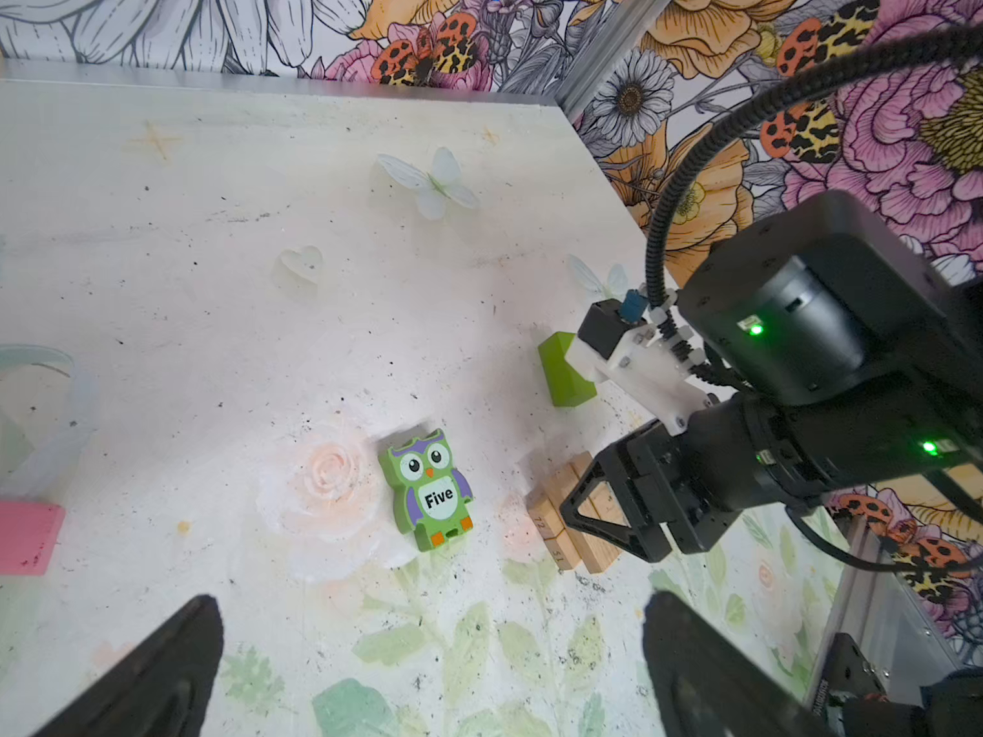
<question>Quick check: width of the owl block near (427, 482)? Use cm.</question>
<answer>roughly 5.4 cm</answer>
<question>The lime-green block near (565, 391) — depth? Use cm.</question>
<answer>roughly 40.2 cm</answer>
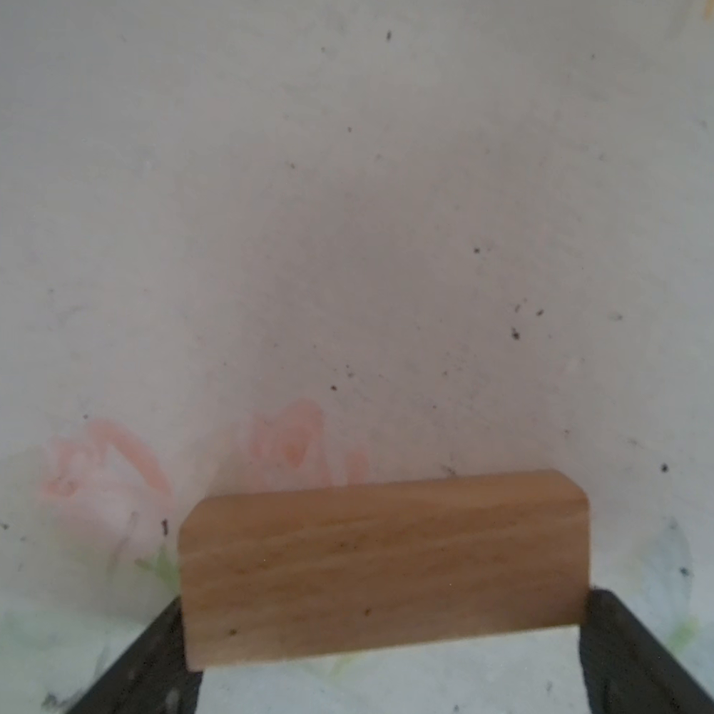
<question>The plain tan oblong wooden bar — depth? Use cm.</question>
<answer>roughly 8.7 cm</answer>
